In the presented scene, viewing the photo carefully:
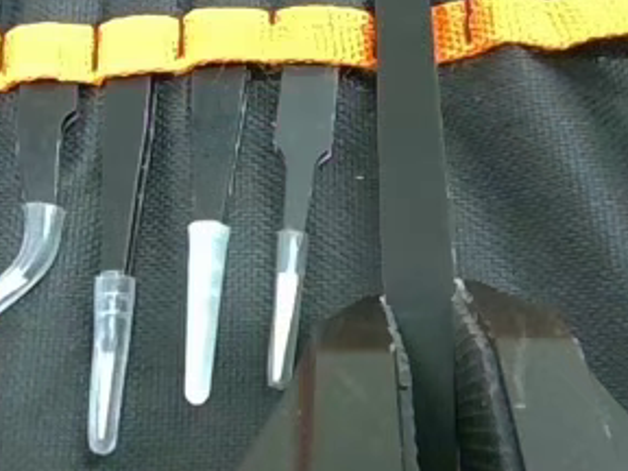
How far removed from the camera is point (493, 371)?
2.99 inches

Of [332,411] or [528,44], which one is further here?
[528,44]

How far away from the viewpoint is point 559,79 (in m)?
0.131

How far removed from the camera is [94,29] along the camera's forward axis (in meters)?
0.137

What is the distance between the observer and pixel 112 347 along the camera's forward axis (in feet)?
0.395

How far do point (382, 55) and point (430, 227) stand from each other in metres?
0.033

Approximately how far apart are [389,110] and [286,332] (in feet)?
0.110

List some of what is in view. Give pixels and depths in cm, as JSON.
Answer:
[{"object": "orange strip", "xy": [199, 35], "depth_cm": 13.3}]

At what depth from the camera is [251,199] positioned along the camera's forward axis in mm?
128

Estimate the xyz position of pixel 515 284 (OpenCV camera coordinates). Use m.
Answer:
(0.029, 0.007, 0.122)

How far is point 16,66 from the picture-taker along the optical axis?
13.5 cm

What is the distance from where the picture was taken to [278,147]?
129 mm

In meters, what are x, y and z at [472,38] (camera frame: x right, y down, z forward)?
(0.024, -0.031, 0.132)

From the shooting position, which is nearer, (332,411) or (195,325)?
(332,411)

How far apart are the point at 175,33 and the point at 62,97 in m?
0.020

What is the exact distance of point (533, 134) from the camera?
0.128 m

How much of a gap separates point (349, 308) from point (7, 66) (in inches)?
2.96
